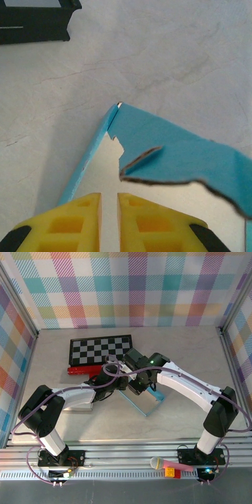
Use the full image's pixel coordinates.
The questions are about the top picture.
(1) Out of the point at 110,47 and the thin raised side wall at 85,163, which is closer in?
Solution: The thin raised side wall at 85,163.
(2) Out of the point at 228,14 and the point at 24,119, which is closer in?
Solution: The point at 24,119.
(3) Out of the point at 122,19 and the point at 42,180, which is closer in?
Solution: The point at 42,180.
